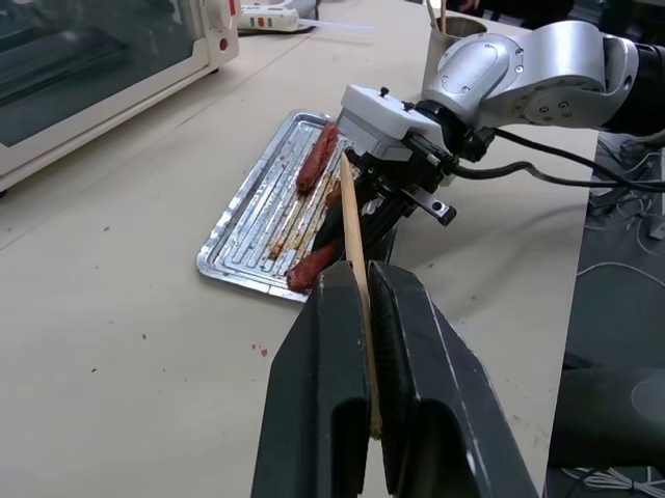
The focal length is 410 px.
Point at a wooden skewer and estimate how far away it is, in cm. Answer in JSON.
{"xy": [349, 204], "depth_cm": 14.9}
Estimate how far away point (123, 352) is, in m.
0.252
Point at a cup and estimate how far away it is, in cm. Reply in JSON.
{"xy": [460, 28], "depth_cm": 47.4}
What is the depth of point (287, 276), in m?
0.289
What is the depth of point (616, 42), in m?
0.277
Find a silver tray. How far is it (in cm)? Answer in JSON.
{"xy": [264, 232], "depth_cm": 31.7}
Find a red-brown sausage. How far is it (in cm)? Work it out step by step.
Position in the image: (301, 277)
Edges: (288, 288), (338, 247)
Apparent size = √((338 - 288)² + (288 - 247)²) = 65 px
Actual size ≈ 4.7 cm
Depth = focal length · actual size / apparent size = 410 · 4.7 / 65 = 29.6 cm
